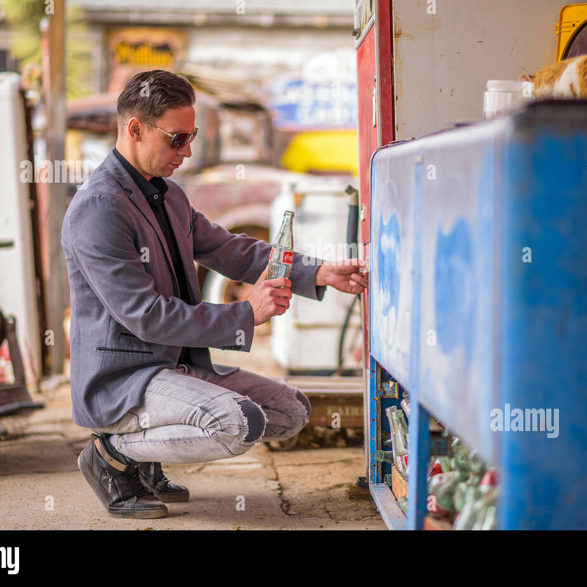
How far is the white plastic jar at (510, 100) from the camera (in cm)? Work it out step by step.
Endpoints: (483, 97), (531, 97)
Real size ~ 15.2 cm
Size in the image = 531 - 483 = 48 px
Focal length ~ 810 px
Depth = focal length * real size / size in the image = 810 * 15.2 / 48 = 256.5 cm
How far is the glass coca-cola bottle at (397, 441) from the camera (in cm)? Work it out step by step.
Endpoints: (394, 405), (406, 477)
Real size ~ 28.7 cm
Size in the image = sqrt((406 - 394)**2 + (477 - 405)**2) = 73 px
Depth = focal length * real size / size in the image = 810 * 28.7 / 73 = 318.5 cm
